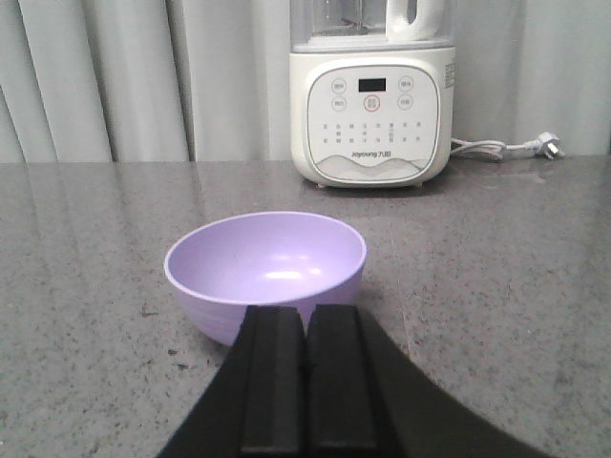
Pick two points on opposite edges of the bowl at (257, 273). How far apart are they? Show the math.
Actual size ≈ 12.3 cm
Edges: (177, 293), (365, 248)
Size in pixels = √((365 − 177)² + (293 − 248)²) = 193 px
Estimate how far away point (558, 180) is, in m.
0.606
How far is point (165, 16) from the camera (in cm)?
71.2
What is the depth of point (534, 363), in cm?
28.9
